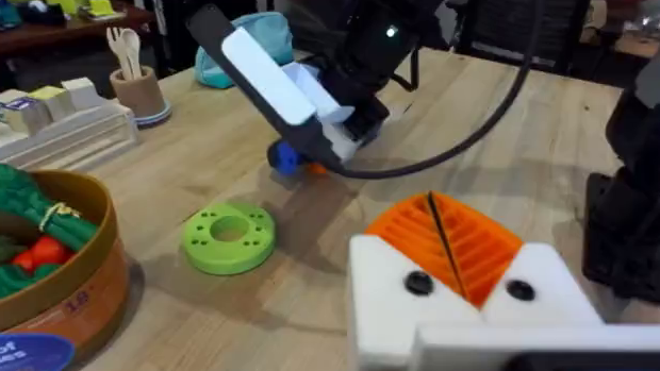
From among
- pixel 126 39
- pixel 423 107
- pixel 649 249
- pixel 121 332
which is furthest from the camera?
pixel 423 107

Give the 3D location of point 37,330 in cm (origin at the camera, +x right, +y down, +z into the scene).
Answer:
(-18.0, 8.9, 23.9)

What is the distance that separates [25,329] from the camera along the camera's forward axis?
0.233 m

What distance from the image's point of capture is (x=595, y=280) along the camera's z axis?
14.65 inches

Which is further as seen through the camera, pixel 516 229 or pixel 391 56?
pixel 516 229

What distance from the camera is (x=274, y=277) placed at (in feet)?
1.176

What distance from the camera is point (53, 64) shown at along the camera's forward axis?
2565 mm

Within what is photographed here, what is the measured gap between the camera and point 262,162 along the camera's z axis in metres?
0.508

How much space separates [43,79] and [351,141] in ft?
9.158

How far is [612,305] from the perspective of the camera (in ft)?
1.153

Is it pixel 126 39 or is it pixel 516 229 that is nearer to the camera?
pixel 516 229

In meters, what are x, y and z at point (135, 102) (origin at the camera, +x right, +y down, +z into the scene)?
(-0.271, -0.116, 0.543)

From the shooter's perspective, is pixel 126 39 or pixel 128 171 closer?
pixel 128 171

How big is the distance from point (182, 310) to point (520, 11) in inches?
68.35

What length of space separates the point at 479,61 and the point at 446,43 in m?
1.289

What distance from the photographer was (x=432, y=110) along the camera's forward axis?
0.659 m

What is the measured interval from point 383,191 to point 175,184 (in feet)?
0.821

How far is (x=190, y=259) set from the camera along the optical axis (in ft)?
1.209

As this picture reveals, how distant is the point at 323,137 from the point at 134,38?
420 mm

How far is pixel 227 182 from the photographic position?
471mm

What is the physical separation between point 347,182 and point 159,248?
225 millimetres

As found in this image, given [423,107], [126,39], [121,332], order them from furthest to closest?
[423,107], [126,39], [121,332]

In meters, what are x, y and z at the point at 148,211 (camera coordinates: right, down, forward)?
(-0.198, 0.028, 0.423)
